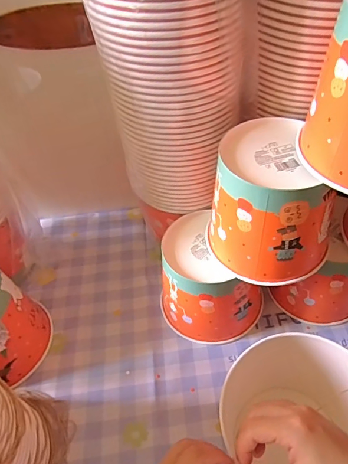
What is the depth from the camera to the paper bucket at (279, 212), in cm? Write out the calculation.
Edge pixels: (271, 117), (271, 286)
Physical size parallel to the image plane ≈ 20.0 cm
Size in pixels = 286 − 117 = 169 px
Focal length ≈ 360 px
Distance from the camera = focal length × physical size / size in pixels = 360 × 20.0 / 169 = 42.6 cm
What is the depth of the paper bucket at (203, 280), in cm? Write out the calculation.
Edge pixels: (209, 209), (209, 344)
Physical size parallel to the image plane ≈ 19.3 cm
Size in pixels = 344 − 209 = 135 px
Distance from the camera = focal length × physical size / size in pixels = 360 × 19.3 / 135 = 51.5 cm
